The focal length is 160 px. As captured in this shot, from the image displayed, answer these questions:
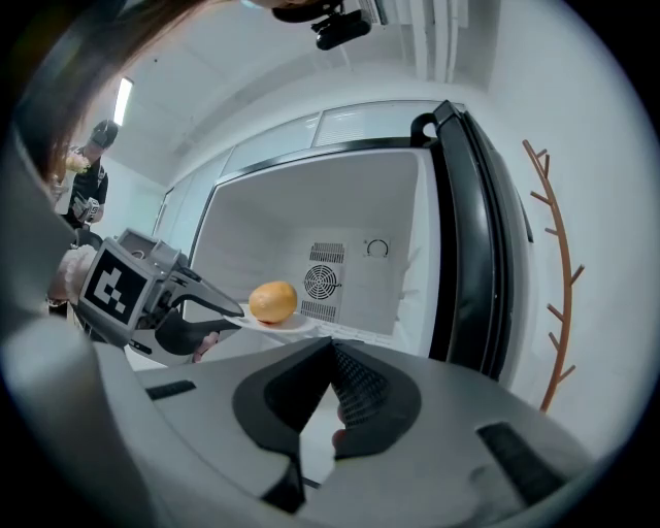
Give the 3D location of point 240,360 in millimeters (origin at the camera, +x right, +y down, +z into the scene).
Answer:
(-46, 51, 66)

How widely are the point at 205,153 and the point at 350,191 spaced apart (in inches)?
116.70

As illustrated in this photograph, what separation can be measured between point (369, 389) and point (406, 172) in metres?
0.20

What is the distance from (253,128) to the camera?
1292 mm

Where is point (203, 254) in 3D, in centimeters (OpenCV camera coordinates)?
(-24.4, -1.4, 25.0)

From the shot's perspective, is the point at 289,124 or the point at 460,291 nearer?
the point at 460,291

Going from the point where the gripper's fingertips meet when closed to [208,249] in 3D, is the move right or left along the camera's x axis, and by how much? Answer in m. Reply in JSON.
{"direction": "left", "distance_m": 0.231}

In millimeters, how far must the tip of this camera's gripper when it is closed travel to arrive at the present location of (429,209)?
137

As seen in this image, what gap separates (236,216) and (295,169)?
0.20 m

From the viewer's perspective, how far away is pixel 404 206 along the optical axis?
0.22m

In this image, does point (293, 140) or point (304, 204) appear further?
point (293, 140)

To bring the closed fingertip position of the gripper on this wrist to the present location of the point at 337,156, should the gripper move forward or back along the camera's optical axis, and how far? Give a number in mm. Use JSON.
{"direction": "forward", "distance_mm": 57}

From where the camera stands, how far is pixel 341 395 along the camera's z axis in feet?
0.28

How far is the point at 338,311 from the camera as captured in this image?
0.33 meters

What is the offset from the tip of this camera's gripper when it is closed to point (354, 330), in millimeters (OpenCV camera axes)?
(54, 84, 186)

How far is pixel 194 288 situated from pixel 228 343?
0.25 m

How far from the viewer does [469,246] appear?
7.7 centimetres

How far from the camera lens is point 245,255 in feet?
1.13

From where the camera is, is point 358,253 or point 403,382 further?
point 358,253

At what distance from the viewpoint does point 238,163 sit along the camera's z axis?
119.5 centimetres

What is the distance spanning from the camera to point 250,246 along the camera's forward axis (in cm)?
35.2

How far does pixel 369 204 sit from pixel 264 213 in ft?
0.80

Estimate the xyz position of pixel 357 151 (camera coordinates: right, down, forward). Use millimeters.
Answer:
(31, -128, 156)

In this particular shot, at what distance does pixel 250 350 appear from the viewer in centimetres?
35.5

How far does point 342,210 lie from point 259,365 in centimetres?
27.3

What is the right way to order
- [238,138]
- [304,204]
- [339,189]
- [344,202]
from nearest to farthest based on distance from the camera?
[339,189]
[344,202]
[304,204]
[238,138]

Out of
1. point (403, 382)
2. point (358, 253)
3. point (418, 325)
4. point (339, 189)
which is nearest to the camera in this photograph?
point (403, 382)
